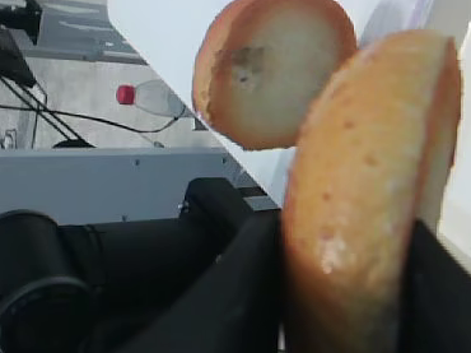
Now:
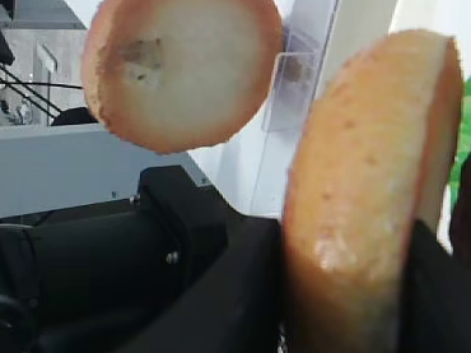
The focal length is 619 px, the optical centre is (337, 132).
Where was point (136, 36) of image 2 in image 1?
[246, 43]
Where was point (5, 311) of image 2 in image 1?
[77, 293]
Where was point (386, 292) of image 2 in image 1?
moved
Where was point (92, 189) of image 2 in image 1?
[103, 211]
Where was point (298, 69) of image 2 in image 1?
hidden
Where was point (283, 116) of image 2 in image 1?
hidden
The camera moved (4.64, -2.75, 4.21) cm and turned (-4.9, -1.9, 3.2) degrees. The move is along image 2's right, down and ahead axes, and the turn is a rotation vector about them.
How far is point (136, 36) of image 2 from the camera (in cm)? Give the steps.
Same point in image 1: (246, 43)
Lens distortion: small
With the camera's turn undone = (246, 43) rotated by (4.9, 1.9, -3.2) degrees = (259, -7)
Shift in x = 259 − 136 = 123 px
Pixels from centre = 259 − 337 = -78 px
Depth = (focal length × move right − pixels from centre × move ahead) ÷ shift = (619 × 4.64 − (-78) × 4.21) ÷ 123 = (2872.16 − (-328.38)) ÷ 123 = 3200.54 ÷ 123 = 26.0 cm
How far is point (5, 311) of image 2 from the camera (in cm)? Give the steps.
Same point in image 1: (77, 293)
Lens distortion: small
With the camera's turn undone = (77, 293) rotated by (4.9, 1.9, -3.2) degrees = (113, 249)
Shift in x = 113 − 5 = 108 px
Pixels from centre = 113 − 337 = -224 px
Depth = (focal length × move right − pixels from centre × move ahead) ÷ shift = (619 × 4.64 − (-224) × 4.21) ÷ 108 = (2872.16 − (-943.04)) ÷ 108 = 3815.2 ÷ 108 = 35.3 cm
